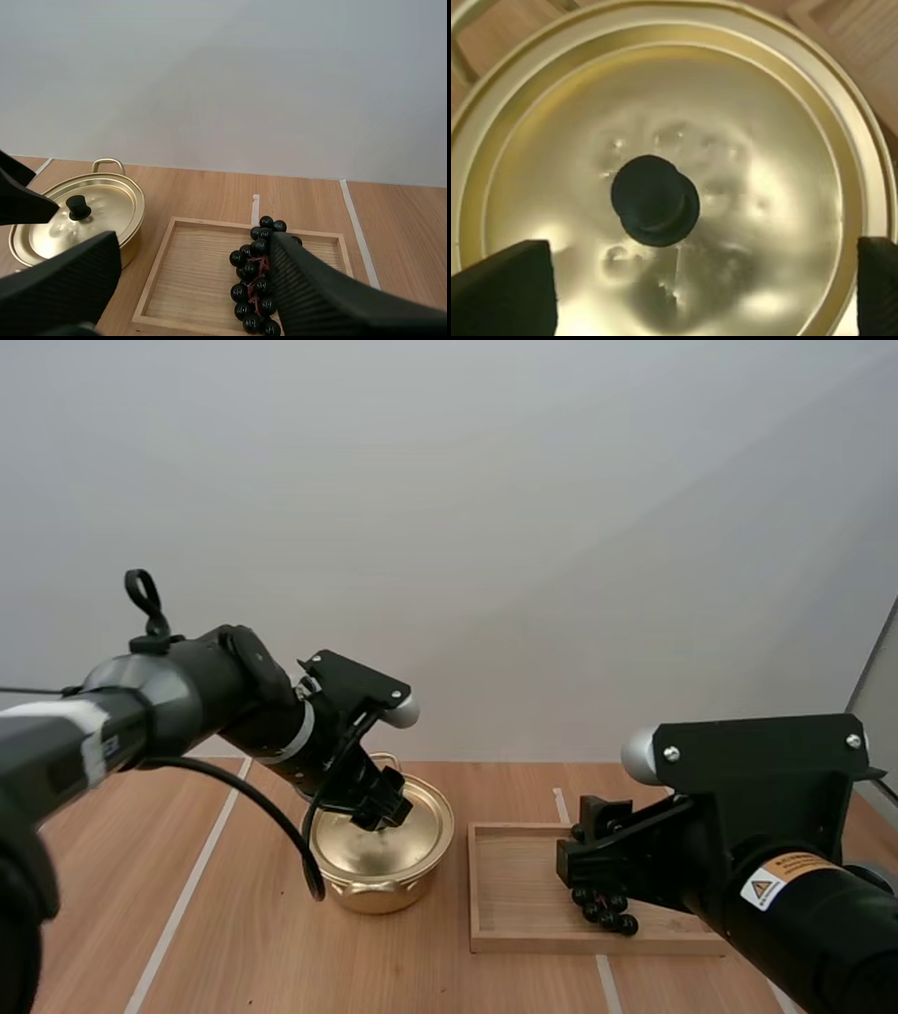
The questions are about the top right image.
1. What's the front-to-back distance from the black knob at pixel (656, 200) to the single seated lid at pixel (725, 142), relative to the camera?
1. 27 mm 2. 3 mm 3. 7 mm 4. 13 mm
1
2. How far back from the lens is point (662, 97)?
1. 93 mm 2. 204 mm
2
3. Is the camera more than 76 mm away from point (765, 247)?
1. Yes 2. No
1
4. I need to know which is nearer the camera, point (875, 310) or point (483, 95).
1. point (875, 310) 2. point (483, 95)
1
5. If I'm looking through this camera, how far away is point (810, 220)?
1. 326 mm 2. 188 mm
2
6. Point (673, 146) — depth?
1. 197 mm 2. 420 mm
1
